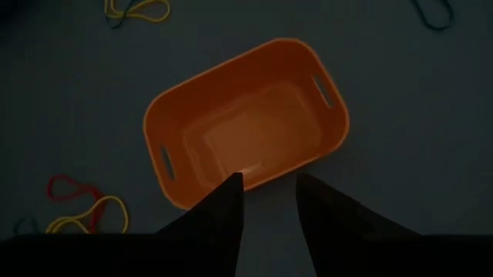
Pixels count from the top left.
The orange basket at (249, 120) lies roughly 152mm from the fingertips.
